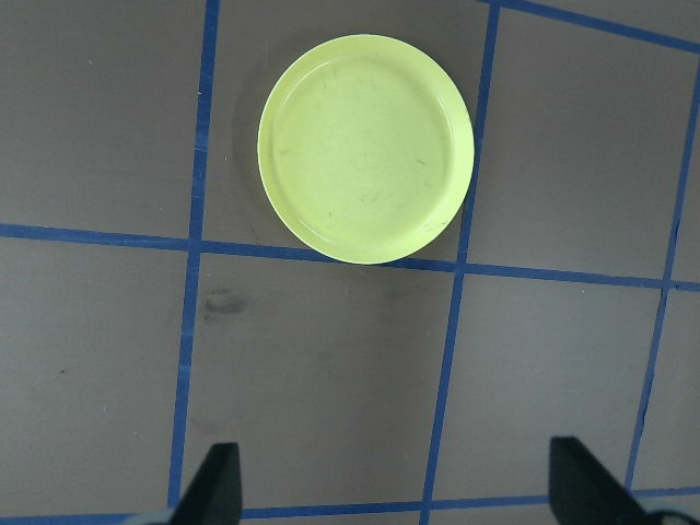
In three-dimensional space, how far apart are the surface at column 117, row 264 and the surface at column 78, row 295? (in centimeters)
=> Roughly 3.9 cm in a straight line.
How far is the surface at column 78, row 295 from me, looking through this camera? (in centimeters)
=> Estimated at 39.6 cm.
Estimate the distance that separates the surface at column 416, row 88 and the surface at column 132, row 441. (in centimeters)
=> It comes to 38.2 cm.
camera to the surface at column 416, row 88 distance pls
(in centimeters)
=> It's about 43.0 cm away.
